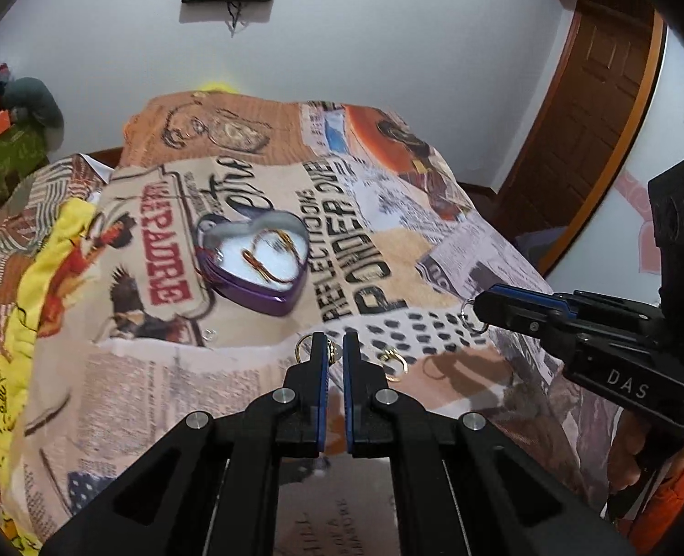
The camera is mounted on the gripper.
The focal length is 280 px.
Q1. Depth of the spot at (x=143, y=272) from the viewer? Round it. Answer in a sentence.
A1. The estimated depth of the spot at (x=143, y=272) from the camera is 21 centimetres.

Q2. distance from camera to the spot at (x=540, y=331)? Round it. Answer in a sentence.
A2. Looking through the camera, the spot at (x=540, y=331) is about 11 centimetres away.

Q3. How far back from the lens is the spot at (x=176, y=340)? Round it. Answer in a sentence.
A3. Seen from the camera, the spot at (x=176, y=340) lies at a depth of 19 centimetres.

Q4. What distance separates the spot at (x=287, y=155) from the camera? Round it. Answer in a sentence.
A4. The camera sees the spot at (x=287, y=155) at a depth of 49 centimetres.

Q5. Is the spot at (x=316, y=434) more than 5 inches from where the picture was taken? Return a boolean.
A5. False

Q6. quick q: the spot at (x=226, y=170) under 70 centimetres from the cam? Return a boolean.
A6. True

